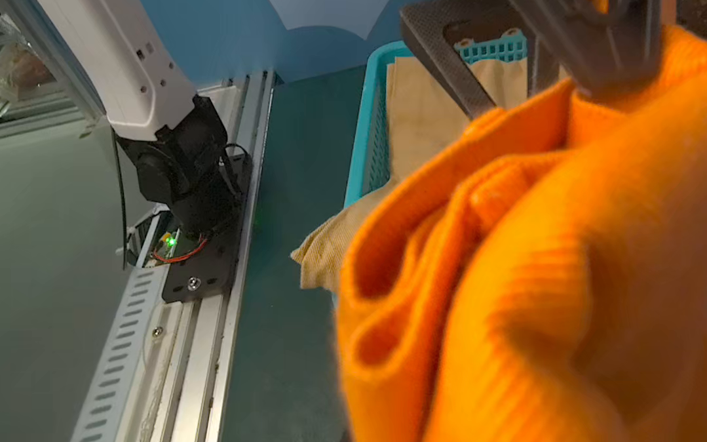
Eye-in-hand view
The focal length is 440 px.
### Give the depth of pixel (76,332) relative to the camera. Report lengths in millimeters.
515 millimeters

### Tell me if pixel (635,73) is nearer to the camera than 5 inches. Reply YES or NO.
YES

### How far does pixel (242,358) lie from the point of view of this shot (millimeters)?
443 millimeters

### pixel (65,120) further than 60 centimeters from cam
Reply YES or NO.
YES

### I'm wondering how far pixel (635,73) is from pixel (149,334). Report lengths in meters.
0.497 meters

